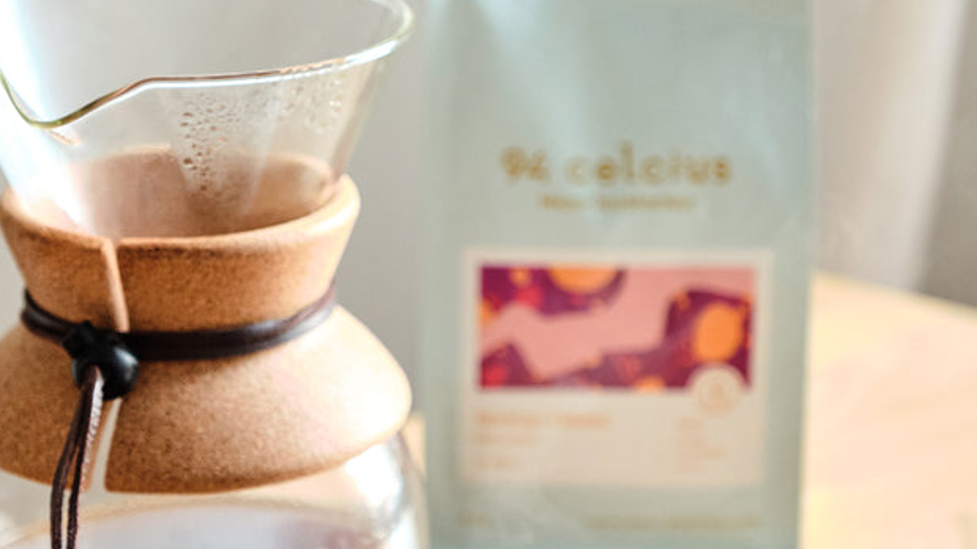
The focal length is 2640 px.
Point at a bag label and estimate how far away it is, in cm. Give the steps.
Pixel: (615, 368)
Endpoints: (462, 368), (763, 368)
Size in pixels = 763 - 462 = 301 px
Real size ~ 9.7 cm
Depth = focal length * real size / size in pixels = 2640 * 9.7 / 301 = 85.1 cm
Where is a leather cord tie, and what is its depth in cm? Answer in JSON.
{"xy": [74, 461], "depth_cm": 65.3}
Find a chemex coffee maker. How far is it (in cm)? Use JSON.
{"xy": [180, 382], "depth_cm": 67.2}
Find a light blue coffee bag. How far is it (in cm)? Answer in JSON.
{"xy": [616, 261], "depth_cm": 84.7}
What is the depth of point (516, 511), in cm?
85.3
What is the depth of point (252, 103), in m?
0.67
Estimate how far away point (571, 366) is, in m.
0.85
